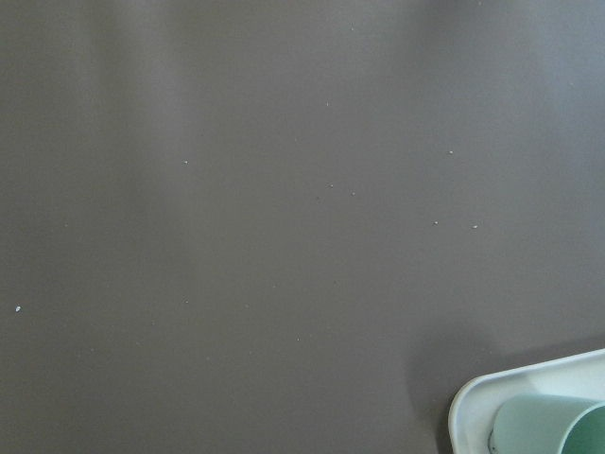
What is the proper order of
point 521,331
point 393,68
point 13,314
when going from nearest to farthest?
point 13,314, point 521,331, point 393,68

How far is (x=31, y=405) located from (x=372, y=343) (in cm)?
23.2

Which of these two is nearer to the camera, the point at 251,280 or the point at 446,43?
the point at 251,280

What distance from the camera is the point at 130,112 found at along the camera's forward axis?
1.069ft

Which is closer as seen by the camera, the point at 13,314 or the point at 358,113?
the point at 13,314

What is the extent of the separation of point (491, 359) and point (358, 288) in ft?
0.369

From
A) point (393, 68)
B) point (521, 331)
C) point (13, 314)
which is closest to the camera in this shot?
point (13, 314)

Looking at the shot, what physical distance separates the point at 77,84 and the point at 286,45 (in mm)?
161

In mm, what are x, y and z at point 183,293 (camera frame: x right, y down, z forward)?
(-83, 45, 308)

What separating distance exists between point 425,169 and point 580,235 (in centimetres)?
13.8

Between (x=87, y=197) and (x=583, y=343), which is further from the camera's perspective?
(x=583, y=343)

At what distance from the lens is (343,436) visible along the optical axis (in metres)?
0.305

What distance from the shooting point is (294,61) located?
34.9 cm

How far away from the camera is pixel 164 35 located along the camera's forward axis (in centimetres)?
33.9

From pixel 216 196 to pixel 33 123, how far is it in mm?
140

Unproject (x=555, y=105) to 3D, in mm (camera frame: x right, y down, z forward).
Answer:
(214, -105, 372)

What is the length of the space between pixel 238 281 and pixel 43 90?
20.0 cm

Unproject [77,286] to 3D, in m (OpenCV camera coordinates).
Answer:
(-0.154, 0.039, 0.301)

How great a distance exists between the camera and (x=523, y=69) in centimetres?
37.4

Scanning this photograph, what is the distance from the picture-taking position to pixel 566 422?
0.244 meters

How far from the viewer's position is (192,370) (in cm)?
30.1

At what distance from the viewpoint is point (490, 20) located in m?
0.378

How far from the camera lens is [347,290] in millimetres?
323
